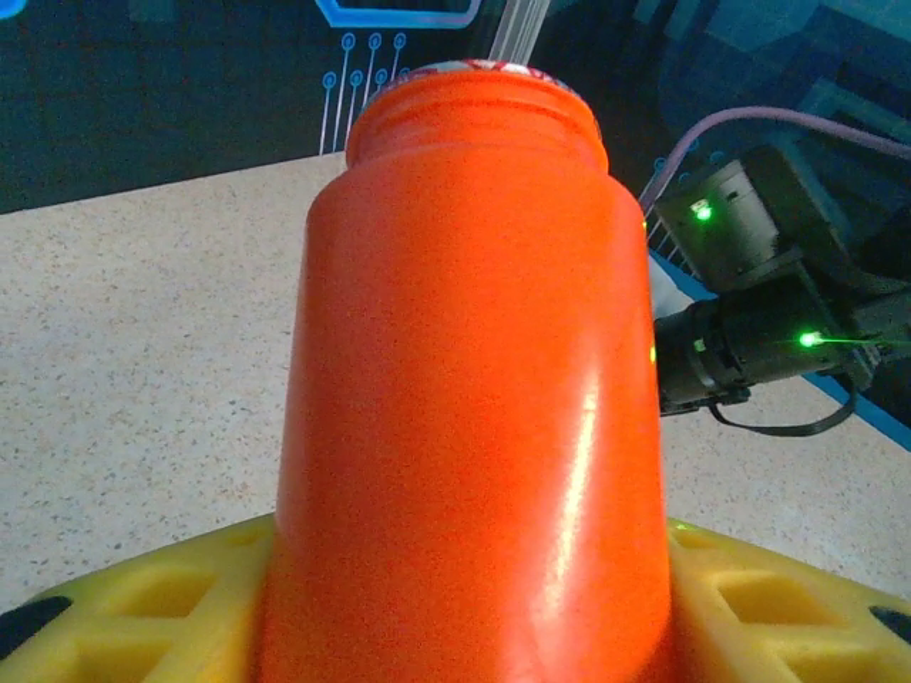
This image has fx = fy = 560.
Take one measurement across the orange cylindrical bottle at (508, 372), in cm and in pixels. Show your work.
Physical size ≈ 4.6 cm
Endpoints: (291, 372), (654, 372)
Size in pixels = 654 − 291 = 363 px
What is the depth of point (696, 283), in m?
0.695
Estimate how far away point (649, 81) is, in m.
0.654
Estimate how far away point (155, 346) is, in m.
0.389
